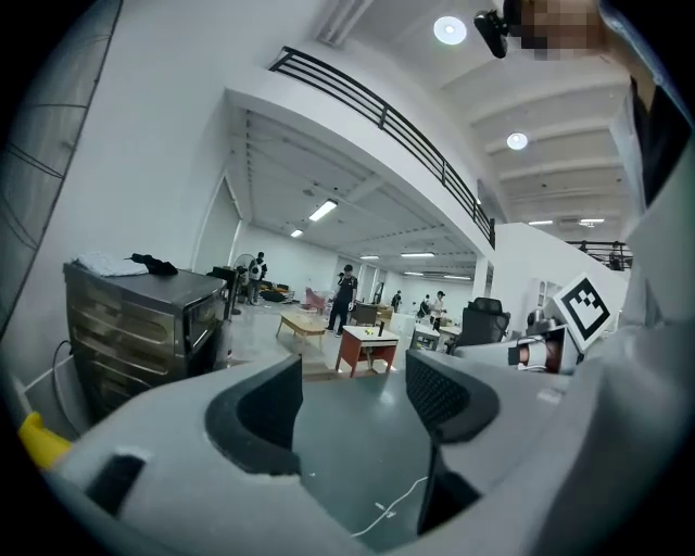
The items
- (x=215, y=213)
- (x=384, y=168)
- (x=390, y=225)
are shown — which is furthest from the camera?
(x=390, y=225)

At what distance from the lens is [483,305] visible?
153.5 centimetres

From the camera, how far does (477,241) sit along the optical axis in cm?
305.6

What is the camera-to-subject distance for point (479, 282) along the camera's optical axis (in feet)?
11.453

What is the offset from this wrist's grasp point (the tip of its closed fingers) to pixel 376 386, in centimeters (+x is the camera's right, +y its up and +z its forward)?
(23.9, -109.7, 140.0)

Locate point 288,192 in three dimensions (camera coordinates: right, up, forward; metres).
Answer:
(-1.406, 1.825, 3.231)

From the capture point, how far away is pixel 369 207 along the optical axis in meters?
3.214

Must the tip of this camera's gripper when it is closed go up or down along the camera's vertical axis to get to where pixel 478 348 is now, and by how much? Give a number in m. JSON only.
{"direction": "down", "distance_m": 0.032}

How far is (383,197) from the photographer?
2695 mm

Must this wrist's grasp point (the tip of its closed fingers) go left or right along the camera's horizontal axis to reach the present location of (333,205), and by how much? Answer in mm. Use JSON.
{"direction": "left", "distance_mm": 334}

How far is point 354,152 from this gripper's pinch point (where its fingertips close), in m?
1.998

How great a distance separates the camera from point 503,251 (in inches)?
148.30

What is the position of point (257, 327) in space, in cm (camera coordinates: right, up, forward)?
(-194.3, -106.2, 301.3)

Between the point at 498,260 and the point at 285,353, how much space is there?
5800 mm

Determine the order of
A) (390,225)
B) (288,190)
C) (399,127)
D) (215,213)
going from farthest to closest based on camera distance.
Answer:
(390,225), (288,190), (215,213), (399,127)

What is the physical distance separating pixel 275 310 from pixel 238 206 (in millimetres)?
3162

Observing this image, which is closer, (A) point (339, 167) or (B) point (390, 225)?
(A) point (339, 167)

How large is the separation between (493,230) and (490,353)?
6001mm

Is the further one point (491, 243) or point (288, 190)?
point (491, 243)

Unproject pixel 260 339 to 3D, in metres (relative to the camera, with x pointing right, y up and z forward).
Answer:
(-1.591, -1.097, 2.501)

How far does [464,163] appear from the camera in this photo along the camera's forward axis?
321.9 cm

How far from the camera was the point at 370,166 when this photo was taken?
67.47 inches

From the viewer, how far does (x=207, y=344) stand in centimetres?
44.3

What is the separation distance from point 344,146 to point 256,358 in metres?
2.802

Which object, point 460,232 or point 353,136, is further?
point 460,232

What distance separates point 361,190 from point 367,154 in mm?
908

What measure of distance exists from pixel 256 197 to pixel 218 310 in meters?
4.238
